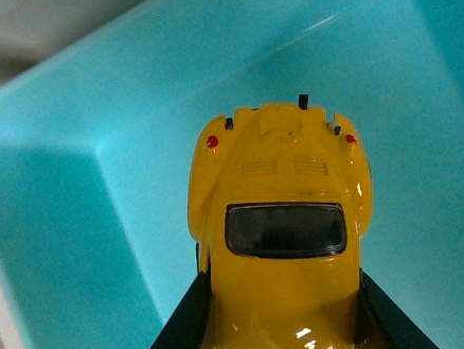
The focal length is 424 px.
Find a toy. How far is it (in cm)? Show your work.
Pixel: (280, 278)
Edge pixels: (199, 262), (360, 264)
Apparent span = sqrt((360 - 199)^2 + (264 - 262)^2) = 161 px
Physical span: about 3.4 cm
Depth = focal length * physical span / apparent span = 424 * 3.4 / 161 = 9.0 cm
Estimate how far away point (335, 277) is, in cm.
8.6
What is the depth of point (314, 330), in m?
0.087
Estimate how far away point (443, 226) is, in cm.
24.1
